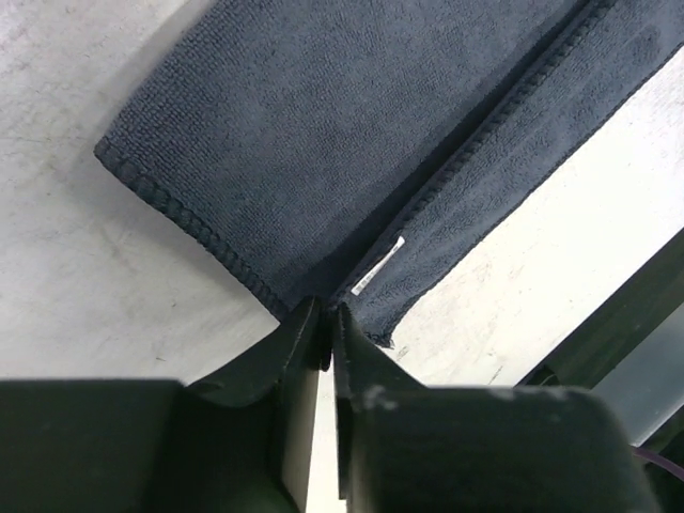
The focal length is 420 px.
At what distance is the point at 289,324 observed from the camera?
0.116 m

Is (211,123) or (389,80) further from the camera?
(389,80)

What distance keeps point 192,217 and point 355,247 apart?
6.5 cm

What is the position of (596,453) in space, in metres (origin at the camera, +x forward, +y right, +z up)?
(0.030, 0.018, -0.014)

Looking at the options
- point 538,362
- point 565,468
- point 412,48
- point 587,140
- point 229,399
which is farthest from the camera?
point 538,362

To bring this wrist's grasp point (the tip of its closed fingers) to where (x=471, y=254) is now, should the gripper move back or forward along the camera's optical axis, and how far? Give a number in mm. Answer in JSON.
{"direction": "forward", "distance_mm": 56}

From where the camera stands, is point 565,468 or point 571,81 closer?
point 565,468

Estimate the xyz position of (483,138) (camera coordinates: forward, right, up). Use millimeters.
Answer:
(162, 56, 48)

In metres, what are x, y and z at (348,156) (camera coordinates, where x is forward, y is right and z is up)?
(0.141, 0.003, 0.035)

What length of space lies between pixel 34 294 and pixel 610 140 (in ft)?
0.835

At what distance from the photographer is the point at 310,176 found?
13.9 centimetres

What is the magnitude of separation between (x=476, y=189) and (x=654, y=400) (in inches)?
24.42

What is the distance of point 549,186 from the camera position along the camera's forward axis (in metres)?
0.208

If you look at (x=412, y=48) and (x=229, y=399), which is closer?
(x=229, y=399)

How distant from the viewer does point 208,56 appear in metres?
0.104

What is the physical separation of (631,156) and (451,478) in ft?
0.866

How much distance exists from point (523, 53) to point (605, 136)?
86 mm

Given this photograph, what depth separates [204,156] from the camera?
115 millimetres

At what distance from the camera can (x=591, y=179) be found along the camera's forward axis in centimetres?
22.3

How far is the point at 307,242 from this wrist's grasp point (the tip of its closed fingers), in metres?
0.025

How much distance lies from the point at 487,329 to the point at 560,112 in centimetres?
12.6

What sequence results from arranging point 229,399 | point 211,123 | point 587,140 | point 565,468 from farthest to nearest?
point 587,140 → point 211,123 → point 229,399 → point 565,468

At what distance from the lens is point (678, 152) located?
254mm

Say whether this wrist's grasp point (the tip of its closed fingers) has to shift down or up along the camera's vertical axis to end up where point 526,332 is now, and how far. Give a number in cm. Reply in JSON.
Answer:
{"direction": "down", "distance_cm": 3.0}

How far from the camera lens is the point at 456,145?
0.162 metres

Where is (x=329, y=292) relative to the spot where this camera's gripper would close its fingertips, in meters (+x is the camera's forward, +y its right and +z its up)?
(0.018, 0.001, 0.005)

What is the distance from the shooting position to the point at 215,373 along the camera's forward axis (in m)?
0.084
